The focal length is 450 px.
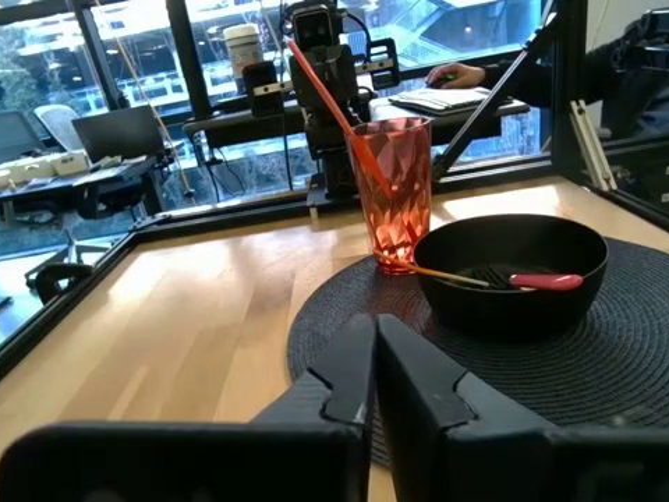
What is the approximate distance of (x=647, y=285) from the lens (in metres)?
0.404

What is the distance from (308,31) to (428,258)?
1.066 ft

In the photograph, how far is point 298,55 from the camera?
1.643 ft

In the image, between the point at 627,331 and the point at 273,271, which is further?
the point at 273,271

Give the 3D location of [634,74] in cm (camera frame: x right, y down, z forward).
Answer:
(54.5, -32.0, 81.6)

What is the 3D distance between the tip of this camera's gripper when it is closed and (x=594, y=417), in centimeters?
24.7

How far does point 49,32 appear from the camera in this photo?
3.102 metres

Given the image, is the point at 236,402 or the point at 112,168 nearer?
the point at 236,402

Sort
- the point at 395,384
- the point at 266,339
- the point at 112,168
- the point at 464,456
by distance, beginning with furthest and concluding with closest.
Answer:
the point at 112,168
the point at 266,339
the point at 395,384
the point at 464,456

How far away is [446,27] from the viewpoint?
120.36 inches

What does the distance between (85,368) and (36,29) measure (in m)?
3.594

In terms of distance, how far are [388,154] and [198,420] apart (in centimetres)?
30.3

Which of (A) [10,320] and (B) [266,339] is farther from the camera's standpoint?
(A) [10,320]

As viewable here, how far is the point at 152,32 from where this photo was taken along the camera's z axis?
3091 mm

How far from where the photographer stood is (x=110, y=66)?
3.167 meters

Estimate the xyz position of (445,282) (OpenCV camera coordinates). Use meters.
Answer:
(0.089, 0.025, 0.363)

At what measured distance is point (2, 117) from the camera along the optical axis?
279.8 cm

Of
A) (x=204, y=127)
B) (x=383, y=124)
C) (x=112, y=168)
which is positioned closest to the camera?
(x=383, y=124)

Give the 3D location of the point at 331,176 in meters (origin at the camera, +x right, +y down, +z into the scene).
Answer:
(-0.006, -0.123, 0.748)

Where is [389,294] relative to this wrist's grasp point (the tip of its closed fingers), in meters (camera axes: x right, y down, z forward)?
(0.049, 0.027, 0.371)

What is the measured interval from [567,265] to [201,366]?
0.359 meters

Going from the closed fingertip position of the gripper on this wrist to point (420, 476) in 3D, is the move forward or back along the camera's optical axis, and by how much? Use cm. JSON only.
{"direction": "back", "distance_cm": 4.0}

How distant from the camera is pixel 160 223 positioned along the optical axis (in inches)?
33.51

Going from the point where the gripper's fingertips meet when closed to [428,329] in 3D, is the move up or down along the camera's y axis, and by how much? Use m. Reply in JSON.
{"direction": "down", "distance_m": 0.051}

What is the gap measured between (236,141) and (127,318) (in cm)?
65.0

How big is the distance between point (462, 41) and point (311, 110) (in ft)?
9.674

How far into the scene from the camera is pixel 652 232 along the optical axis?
51.1 cm
